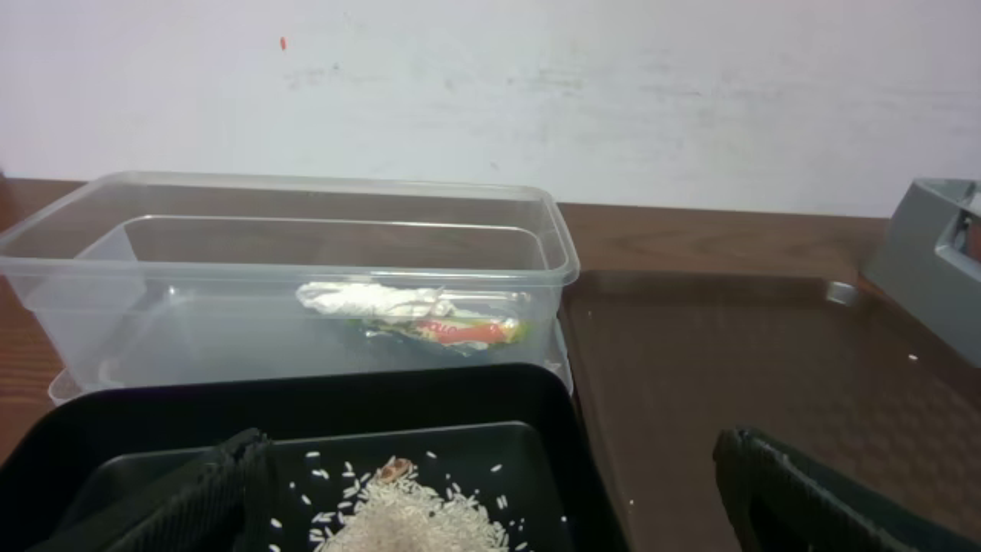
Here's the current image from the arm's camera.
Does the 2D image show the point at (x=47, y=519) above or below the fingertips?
below
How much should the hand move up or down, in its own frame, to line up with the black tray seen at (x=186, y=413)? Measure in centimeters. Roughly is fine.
down by 12 centimeters
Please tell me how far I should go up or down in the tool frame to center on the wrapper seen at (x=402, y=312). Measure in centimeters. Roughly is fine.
down by 7 centimeters
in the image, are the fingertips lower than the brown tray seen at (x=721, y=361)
yes
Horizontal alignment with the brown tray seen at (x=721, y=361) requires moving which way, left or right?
right
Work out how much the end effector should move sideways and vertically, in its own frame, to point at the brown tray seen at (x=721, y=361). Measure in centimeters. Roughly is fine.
right by 17 centimeters, down by 15 centimeters
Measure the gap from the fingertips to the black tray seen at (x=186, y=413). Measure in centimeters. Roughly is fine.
25 centimeters
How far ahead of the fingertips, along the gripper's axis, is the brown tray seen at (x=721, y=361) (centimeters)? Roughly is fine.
24 centimeters
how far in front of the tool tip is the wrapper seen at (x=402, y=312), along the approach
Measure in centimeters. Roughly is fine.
17 centimeters
